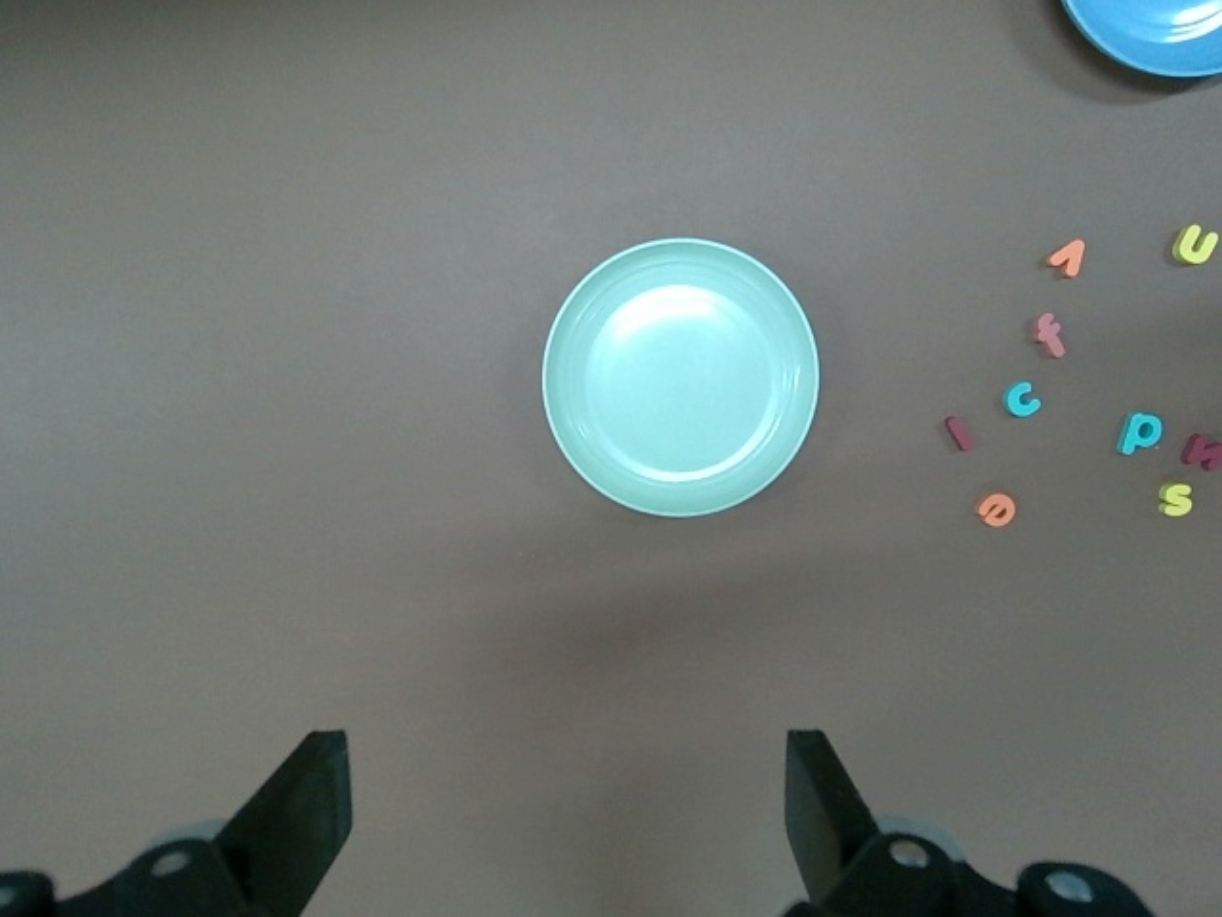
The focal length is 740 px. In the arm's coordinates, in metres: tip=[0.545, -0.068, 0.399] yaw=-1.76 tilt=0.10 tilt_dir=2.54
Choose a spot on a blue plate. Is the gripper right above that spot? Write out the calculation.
Blue plate: pixel (680, 358)
Where the gripper would land: (624, 454)
Offset right in the image ≈ 0.042 m
Offset up in the image ≈ 0.070 m
Image right, in the arm's axes = (cos(yaw), sin(yaw)) = (cos(-1.76), sin(-1.76)) = (-0.188, -0.982)
Image up, in the arm's axes = (-sin(yaw), cos(yaw)) = (0.982, -0.188)
Move = offset right × image right + offset up × image up = 0.042 × (-0.188, -0.982) + 0.070 × (0.982, -0.188) = (0.061, -0.054) m
Target = tip + move = (0.545, -0.068) + (0.061, -0.054) = (0.606, -0.122) m
Distance to move = √(0.061² + (-0.054)²) = 0.081 m
Lined up (within 0.02 m)? 0.081 ≥ 0.02, so no
